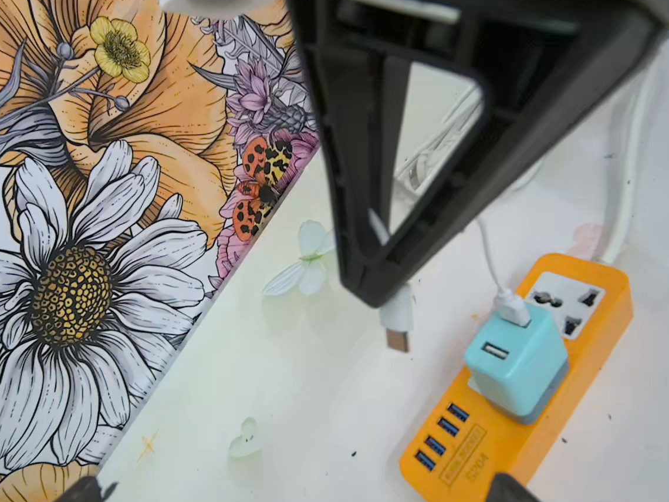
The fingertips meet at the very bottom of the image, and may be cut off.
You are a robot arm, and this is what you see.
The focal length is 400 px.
Moving forward 20 mm along where it's aimed, does the hand stay short of the connector at 396,325? Format: JSON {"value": true}
how far is the connector at 396,325 off the gripper centerline, left or right? [mm] No need to be exact. Format: JSON Positive means left. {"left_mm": -28}
The connector at 396,325: does the gripper go up or down in its camera picture to point straight at it? Format: JSON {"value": "up"}
